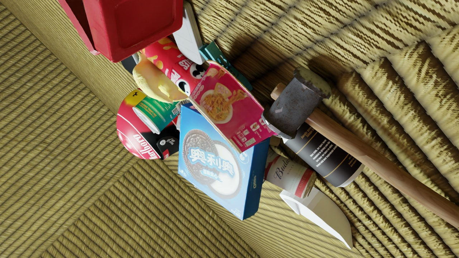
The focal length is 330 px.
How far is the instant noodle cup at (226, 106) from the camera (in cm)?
58.7
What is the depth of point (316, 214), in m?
0.861
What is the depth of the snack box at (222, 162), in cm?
75.7
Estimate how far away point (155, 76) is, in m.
0.770
